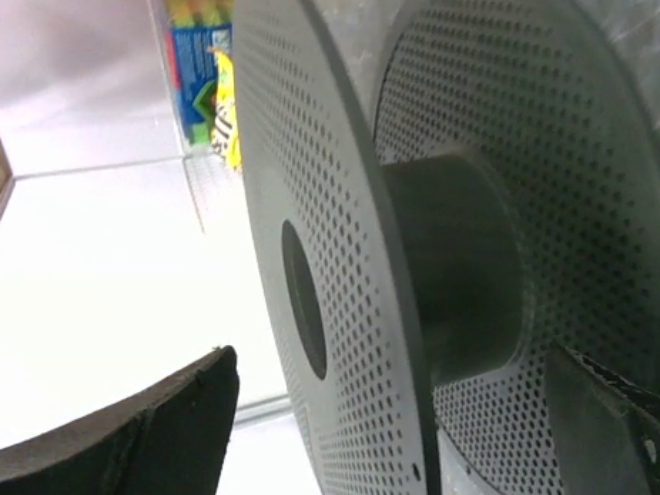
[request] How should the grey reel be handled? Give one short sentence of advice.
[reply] Grip it firmly and keep it steady so that it doesn't roll away.
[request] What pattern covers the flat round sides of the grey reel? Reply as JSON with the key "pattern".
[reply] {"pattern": "rows of small dots or holes"}
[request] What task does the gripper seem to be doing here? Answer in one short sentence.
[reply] It seems to be picking up or placing a large empty grey reel.
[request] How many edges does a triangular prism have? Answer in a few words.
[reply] Nine edges
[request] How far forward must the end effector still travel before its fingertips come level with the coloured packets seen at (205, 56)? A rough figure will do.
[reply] Around 35 cm
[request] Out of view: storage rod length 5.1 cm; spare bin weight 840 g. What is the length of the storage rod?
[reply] 5.1 cm
